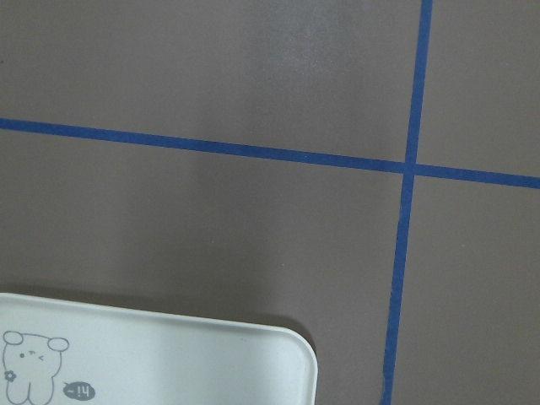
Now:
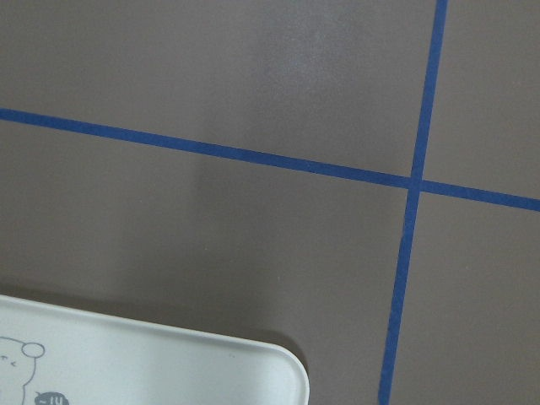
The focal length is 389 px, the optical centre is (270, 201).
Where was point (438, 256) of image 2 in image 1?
[434, 237]
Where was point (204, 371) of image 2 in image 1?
[218, 356]
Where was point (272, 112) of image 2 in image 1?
[268, 107]
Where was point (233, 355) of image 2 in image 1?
[244, 340]
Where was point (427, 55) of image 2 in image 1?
[416, 42]
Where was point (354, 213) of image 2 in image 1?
[352, 199]
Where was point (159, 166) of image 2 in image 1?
[163, 165]
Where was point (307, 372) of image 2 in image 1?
[315, 351]
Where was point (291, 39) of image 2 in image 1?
[282, 34]
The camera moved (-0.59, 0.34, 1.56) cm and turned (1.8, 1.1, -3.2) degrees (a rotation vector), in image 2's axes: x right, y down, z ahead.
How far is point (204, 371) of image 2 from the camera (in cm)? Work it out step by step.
In image 1: (218, 356)
Lens distortion: small
With the camera's turn undone = (218, 356) rotated by (-1.8, -1.1, 3.2) degrees = (201, 367)
Parallax in y = 367 - 371 = -4 px, too small to triangulate
Depth ≈ 32.0 cm
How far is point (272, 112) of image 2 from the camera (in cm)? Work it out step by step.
In image 1: (268, 107)
Lens distortion: small
With the camera's turn undone = (268, 107) rotated by (-1.8, -1.1, 3.2) degrees = (265, 120)
Parallax in y = 120 - 112 = 8 px, too small to triangulate
Depth ≈ 33.7 cm
